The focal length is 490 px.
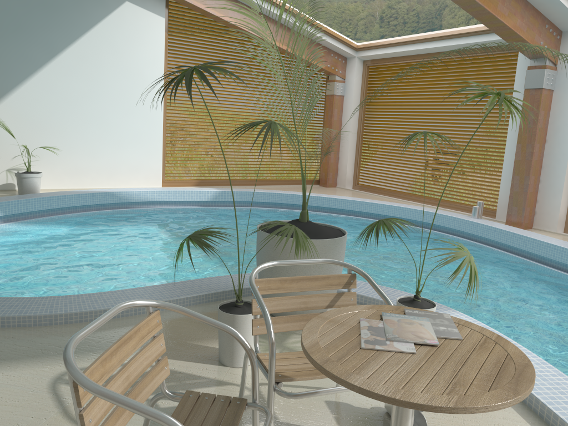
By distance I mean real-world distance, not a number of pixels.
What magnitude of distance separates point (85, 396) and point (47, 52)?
8.52 meters

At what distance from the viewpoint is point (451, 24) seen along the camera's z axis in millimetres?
15224

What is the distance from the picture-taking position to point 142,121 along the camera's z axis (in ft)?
31.1

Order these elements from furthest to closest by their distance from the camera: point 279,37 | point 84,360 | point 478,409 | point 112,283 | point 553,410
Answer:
point 279,37
point 112,283
point 84,360
point 553,410
point 478,409

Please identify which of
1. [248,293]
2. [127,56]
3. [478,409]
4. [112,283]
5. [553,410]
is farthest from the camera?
[127,56]

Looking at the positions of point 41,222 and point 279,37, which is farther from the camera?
point 279,37

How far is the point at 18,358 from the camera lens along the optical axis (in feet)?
9.07

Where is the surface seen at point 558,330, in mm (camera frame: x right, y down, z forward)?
(2449, 1045, 4383)

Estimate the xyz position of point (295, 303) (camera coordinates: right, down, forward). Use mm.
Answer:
(54, 428, 2337)

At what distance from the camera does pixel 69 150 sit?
29.1 feet

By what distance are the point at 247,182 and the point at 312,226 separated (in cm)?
784

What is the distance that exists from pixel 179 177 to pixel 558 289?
46.4 feet

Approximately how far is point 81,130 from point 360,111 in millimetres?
6124

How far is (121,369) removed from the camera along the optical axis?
1556 mm

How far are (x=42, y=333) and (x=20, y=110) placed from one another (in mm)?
6490

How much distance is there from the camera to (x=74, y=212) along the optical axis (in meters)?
8.23

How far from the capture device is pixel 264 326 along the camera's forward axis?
227cm

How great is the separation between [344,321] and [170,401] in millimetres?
1200

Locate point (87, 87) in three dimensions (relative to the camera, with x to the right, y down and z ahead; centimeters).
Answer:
(-352, -225, 884)

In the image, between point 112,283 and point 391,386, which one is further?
point 112,283

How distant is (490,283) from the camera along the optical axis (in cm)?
568

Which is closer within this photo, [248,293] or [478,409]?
[478,409]

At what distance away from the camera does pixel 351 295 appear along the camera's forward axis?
7.99 ft
